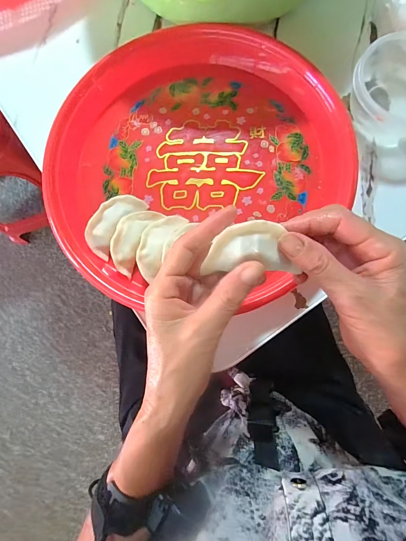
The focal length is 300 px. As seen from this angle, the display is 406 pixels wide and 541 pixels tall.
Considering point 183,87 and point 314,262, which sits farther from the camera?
point 183,87

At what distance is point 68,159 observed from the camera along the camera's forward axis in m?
0.33

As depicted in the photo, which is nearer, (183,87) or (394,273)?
(394,273)

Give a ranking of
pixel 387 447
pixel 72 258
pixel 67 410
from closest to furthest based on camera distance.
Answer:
pixel 72 258, pixel 387 447, pixel 67 410

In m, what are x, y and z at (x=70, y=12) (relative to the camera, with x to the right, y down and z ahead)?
(-0.164, -0.320, 0.372)

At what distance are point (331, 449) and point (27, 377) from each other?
3.178 feet

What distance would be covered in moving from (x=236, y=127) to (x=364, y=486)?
347mm

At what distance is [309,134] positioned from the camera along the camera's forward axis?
1.103 ft

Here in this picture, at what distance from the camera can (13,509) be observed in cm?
92.6

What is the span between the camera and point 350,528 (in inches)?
6.98

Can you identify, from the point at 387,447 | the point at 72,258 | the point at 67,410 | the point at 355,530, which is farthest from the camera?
the point at 67,410

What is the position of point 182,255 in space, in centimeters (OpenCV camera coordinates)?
(-1.5, -1.1, 21.4)

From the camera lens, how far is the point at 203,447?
33.7 cm

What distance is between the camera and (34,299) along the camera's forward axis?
101.1 centimetres

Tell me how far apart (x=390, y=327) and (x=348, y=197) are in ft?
0.50

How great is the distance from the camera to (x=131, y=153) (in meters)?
0.34

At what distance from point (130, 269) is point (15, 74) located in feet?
0.94

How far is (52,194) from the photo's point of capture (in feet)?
1.03

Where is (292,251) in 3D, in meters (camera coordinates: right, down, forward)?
(0.062, -0.013, 0.206)

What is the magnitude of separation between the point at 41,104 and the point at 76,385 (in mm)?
867

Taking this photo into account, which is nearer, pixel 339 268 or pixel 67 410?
pixel 339 268

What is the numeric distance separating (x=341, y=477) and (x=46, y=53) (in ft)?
1.74

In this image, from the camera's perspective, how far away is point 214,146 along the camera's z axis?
34.0 cm
